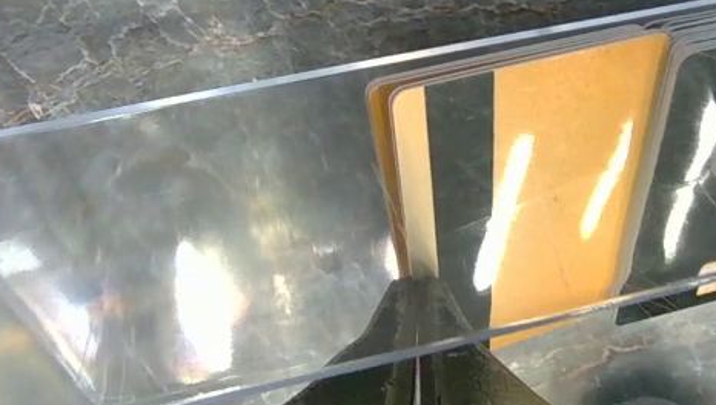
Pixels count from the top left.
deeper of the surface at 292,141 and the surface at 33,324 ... surface at 33,324
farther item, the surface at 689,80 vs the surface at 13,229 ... surface at 13,229
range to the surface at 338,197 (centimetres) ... 16
